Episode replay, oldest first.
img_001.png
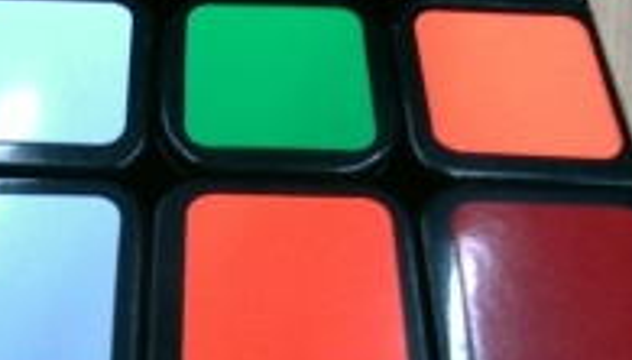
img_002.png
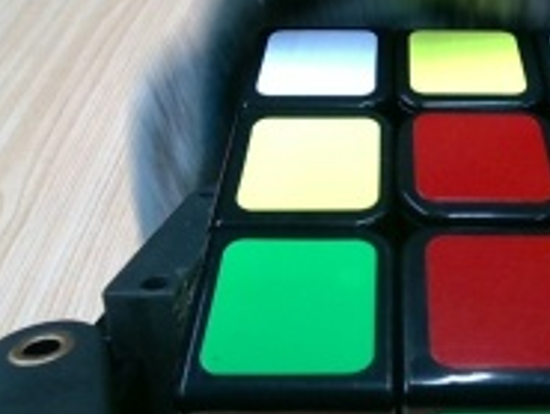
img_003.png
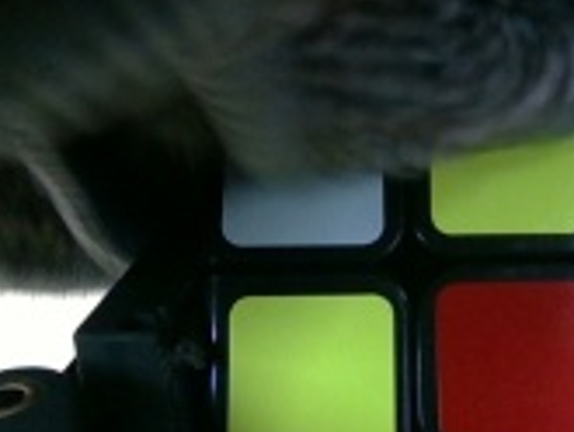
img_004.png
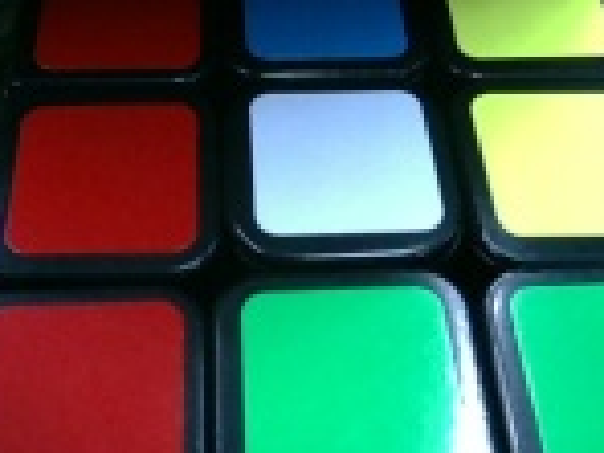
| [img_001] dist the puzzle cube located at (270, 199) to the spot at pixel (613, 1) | 122 millimetres |
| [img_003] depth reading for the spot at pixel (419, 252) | 80 millimetres |
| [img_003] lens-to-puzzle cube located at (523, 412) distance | 74 millimetres |
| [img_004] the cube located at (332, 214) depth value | 80 millimetres |
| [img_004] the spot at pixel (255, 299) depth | 76 millimetres |
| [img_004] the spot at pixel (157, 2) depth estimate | 93 millimetres |
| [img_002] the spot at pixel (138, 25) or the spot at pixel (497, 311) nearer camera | the spot at pixel (497, 311) |
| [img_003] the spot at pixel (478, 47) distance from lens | 76 millimetres |
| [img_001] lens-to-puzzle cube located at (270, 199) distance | 55 millimetres |
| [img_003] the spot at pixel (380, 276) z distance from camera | 80 millimetres |
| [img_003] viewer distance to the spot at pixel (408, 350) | 78 millimetres |
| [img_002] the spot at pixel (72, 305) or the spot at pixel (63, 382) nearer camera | the spot at pixel (63, 382) |
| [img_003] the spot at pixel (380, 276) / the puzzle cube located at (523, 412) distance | 21 millimetres |
